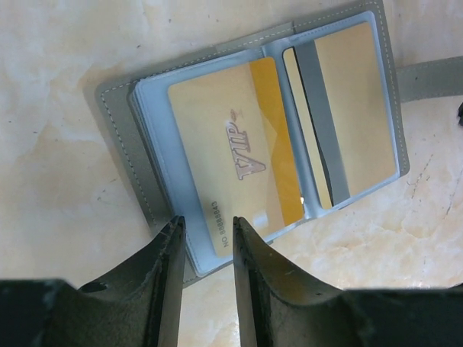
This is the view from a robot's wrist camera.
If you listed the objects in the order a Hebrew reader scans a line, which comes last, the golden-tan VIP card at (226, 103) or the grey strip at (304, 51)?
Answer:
The golden-tan VIP card
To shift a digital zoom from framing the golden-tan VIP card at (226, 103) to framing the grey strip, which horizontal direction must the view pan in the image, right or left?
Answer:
Right
